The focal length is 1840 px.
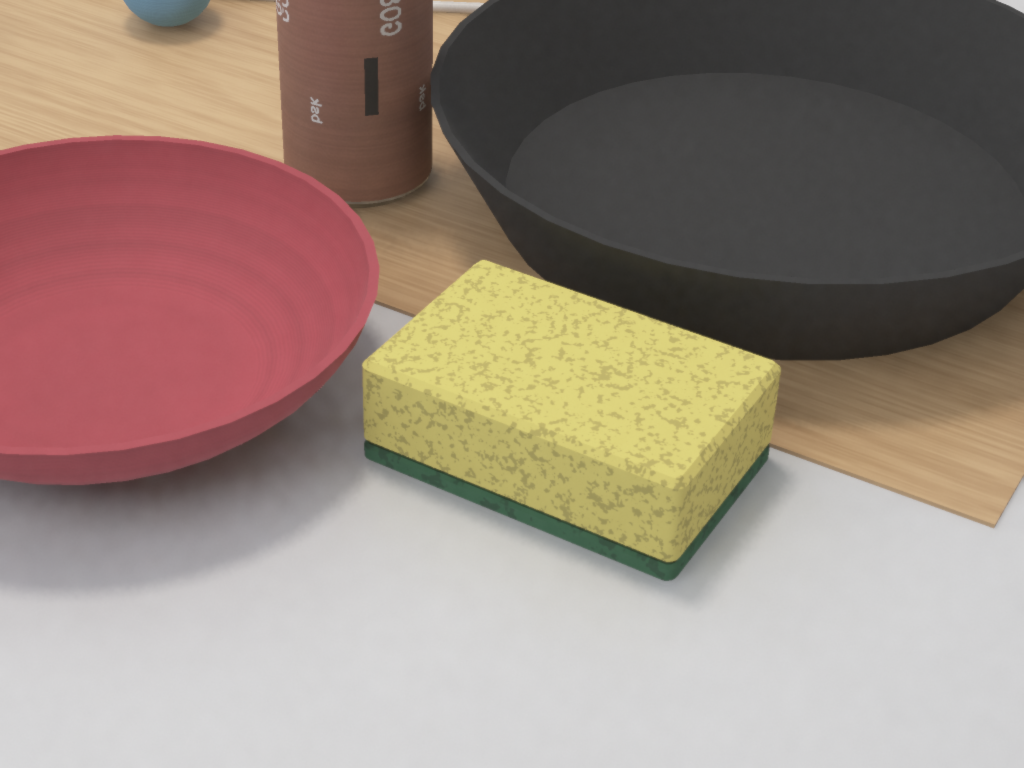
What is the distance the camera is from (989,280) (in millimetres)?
555

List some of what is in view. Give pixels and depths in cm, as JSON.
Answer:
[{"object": "sponge", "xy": [571, 416], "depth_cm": 50.0}]

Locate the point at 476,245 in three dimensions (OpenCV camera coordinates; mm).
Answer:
(-12, -47, 631)

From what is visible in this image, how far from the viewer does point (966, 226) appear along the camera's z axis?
643 millimetres

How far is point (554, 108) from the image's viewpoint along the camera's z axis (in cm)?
70.0

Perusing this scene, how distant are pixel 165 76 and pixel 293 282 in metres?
0.177

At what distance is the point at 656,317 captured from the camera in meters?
0.577

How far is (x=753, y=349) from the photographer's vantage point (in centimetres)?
57.8

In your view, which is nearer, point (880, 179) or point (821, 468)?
point (821, 468)

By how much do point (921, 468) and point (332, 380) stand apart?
180mm

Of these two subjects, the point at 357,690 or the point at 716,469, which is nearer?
the point at 357,690

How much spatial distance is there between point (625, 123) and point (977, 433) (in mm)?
205

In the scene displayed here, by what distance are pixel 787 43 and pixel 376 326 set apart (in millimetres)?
235

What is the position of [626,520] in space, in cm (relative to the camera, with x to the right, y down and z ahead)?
(3.1, 3.7, 49.5)

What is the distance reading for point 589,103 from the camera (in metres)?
0.707

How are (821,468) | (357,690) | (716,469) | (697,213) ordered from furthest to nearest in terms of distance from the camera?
(697,213), (821,468), (716,469), (357,690)

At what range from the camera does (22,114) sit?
0.695m

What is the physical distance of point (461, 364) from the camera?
518 millimetres
